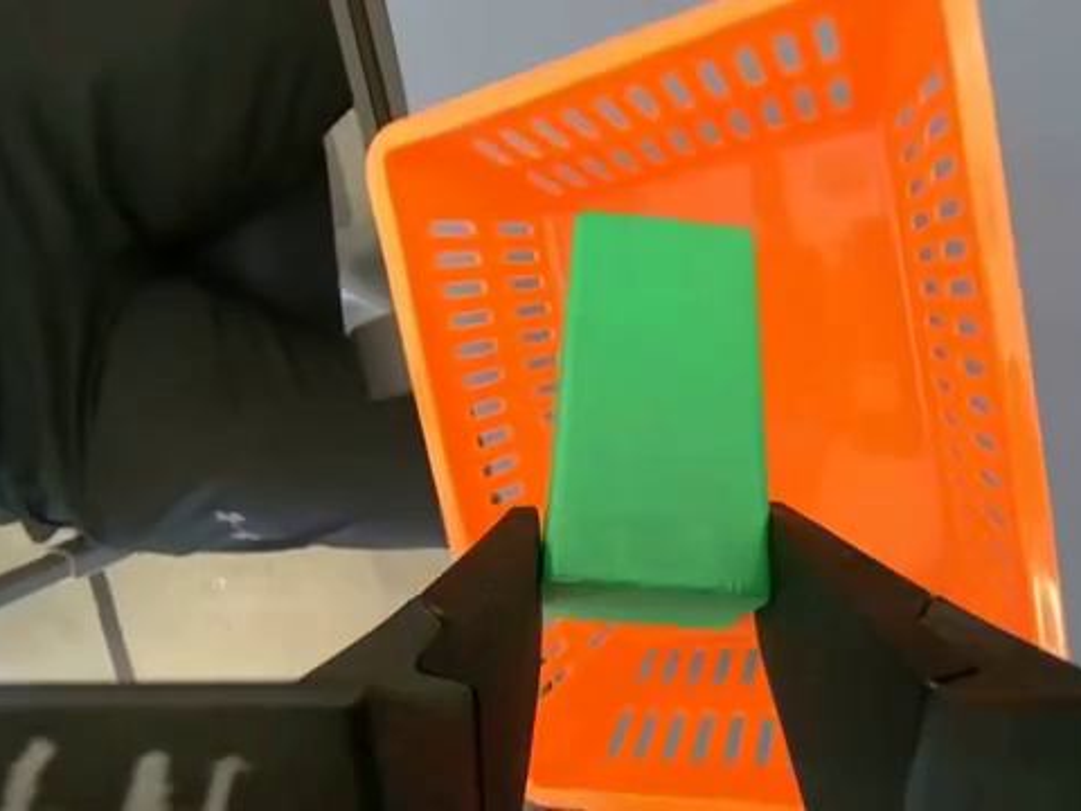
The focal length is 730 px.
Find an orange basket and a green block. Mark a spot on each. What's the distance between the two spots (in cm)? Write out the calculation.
Orange basket: pixel (778, 116), depth ≈ 15.6 cm
Green block: pixel (656, 553), depth ≈ 9.2 cm
Gap in the image plane ≈ 8.8 cm
Depth gap = 15.6 - 9.2 = 6.4 cm
Total distance = √(gap in the image plane² + depth gap²) = √(8.8² + 6.4²) = 10.9 cm
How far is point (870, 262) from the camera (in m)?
0.168
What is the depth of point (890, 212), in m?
0.164
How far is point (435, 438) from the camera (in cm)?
15.7
